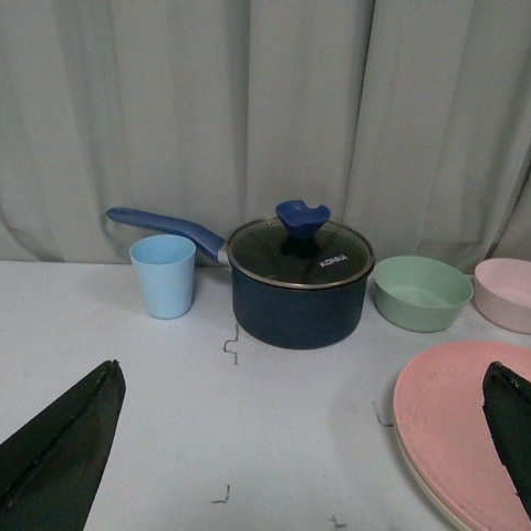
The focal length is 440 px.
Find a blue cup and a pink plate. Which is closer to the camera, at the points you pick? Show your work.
Blue cup: pixel (169, 295), depth ≈ 51.9 cm
Pink plate: pixel (451, 480), depth ≈ 34.7 cm
Compare the depths: 34.7 < 51.9
Answer: pink plate
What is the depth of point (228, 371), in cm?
46.8
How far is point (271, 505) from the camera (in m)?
0.337
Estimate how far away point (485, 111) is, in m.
0.512
